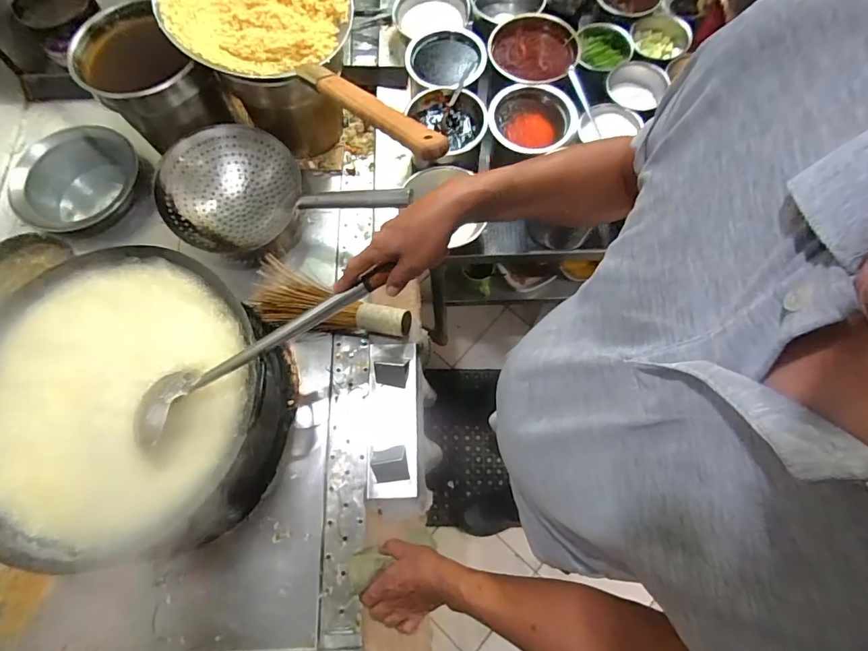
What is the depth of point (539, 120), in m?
0.81
